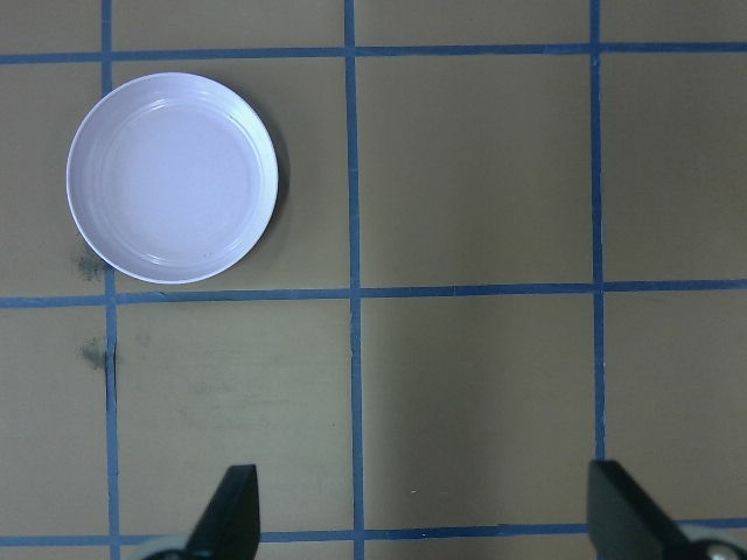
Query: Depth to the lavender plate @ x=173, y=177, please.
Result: Approx. 52.7 cm.
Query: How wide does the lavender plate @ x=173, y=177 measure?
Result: Approx. 19.8 cm.
